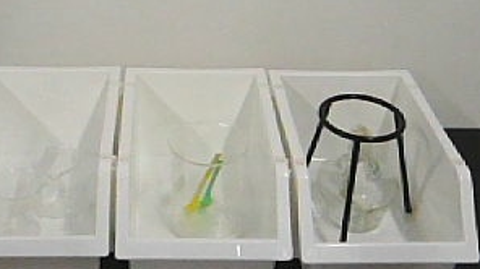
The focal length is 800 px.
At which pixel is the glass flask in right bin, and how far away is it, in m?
(370, 208), 0.813 m
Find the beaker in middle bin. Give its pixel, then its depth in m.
(198, 156), 0.894 m
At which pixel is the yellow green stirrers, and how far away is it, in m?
(203, 198), 0.807 m
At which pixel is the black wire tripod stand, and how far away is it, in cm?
(401, 114), 84.1 cm
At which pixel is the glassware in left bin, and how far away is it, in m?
(20, 201), 0.824 m
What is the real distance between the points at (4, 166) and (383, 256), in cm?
42.7
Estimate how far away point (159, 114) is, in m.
0.889
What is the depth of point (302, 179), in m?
0.709
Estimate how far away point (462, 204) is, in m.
0.709
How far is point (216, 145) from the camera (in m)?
0.891
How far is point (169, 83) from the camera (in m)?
0.874
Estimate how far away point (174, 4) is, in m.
0.914
